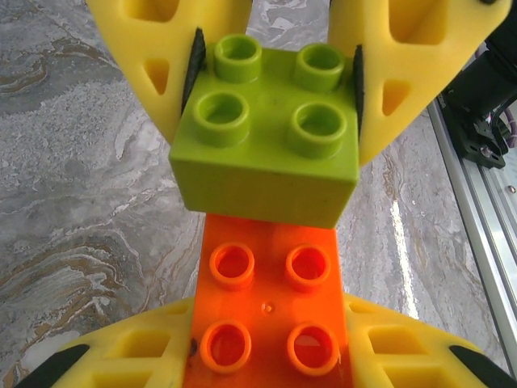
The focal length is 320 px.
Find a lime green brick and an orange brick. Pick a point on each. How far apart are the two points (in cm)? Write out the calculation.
Lime green brick: at (264, 149), depth ≈ 5.2 cm
Orange brick: at (270, 325), depth ≈ 6.3 cm
Offset in the image plane ≈ 3.3 cm
Depth offset = 6.3 - 5.2 = 1.1 cm
Total distance = sqrt(offset in the image plane^2 + depth offset^2) = sqrt(3.3^2 + 1.1^2) = 3.5 cm
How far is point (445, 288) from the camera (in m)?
0.246
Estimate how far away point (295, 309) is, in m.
0.064
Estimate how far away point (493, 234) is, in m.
0.311
